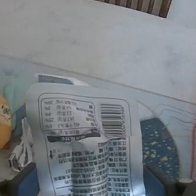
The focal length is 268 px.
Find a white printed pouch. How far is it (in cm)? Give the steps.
Position in the image: (88, 147)
Edges: (36, 166), (142, 149)
Size in the image = sqrt((142 - 36)^2 + (166 - 149)^2) = 107 px
Actual size ≈ 5.7 cm
Depth = focal length * actual size / size in the image = 268 * 5.7 / 107 = 14.3 cm
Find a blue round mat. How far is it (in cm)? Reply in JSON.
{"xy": [158, 145], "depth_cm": 36.0}
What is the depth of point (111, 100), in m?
0.15
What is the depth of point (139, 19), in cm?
60.8
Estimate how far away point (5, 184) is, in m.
0.10
